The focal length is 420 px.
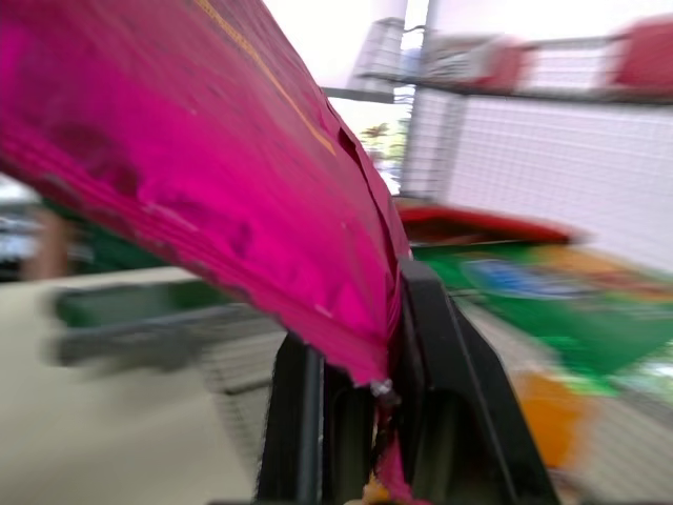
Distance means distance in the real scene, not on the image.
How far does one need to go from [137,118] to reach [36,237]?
1024mm

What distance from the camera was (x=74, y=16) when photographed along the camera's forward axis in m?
0.057

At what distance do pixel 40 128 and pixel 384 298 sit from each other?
5.4 cm

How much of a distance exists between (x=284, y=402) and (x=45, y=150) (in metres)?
0.046

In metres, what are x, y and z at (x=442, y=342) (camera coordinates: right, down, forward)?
(0.018, 0.014, 0.065)

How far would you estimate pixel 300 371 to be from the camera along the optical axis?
0.064 meters

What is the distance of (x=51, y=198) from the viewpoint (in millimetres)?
49

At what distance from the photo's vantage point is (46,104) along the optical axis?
52 mm

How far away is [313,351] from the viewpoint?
6.5 cm

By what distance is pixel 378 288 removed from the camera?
70mm

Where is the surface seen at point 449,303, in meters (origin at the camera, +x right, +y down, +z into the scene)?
(0.021, 0.009, 0.071)

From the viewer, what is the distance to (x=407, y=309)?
2.75 inches

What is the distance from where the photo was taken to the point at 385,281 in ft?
0.238

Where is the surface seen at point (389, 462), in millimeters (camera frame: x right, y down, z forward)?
(10, 36, 69)

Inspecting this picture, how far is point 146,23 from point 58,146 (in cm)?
2.9

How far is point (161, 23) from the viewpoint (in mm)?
69
